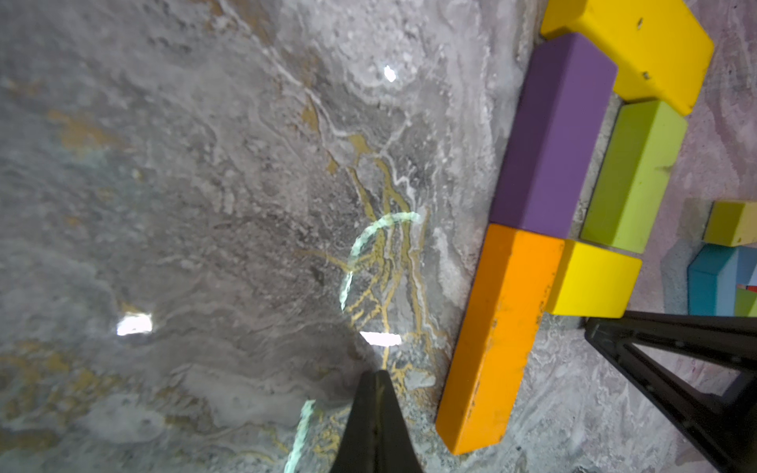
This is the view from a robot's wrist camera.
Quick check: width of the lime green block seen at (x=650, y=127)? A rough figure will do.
0.03 meters

